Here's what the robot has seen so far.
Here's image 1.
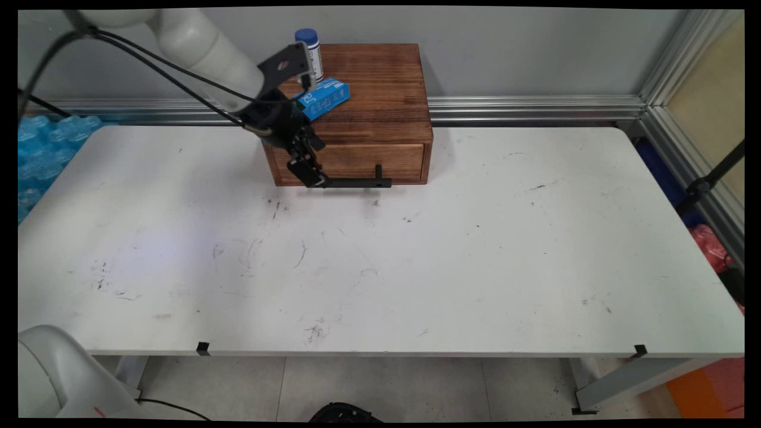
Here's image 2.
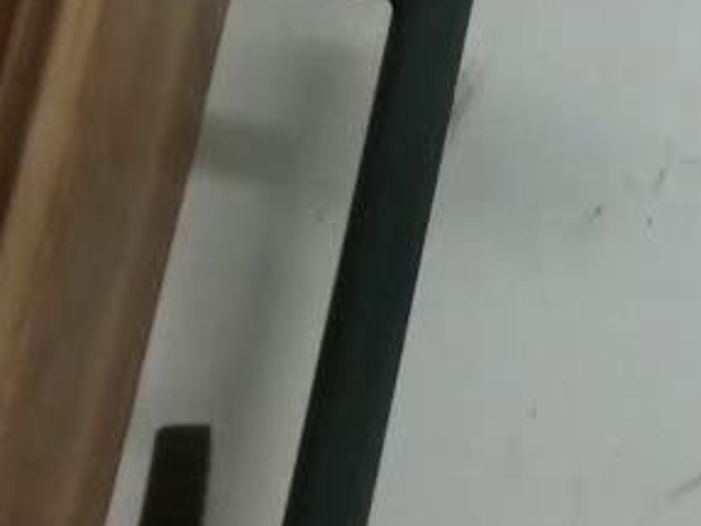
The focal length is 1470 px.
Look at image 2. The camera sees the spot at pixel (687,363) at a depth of 0.332m.
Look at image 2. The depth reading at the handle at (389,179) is 0.263m.
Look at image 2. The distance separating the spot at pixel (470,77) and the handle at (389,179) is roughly 0.091m.
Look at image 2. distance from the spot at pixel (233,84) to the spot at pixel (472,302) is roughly 0.077m
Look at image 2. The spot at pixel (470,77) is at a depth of 0.347m.
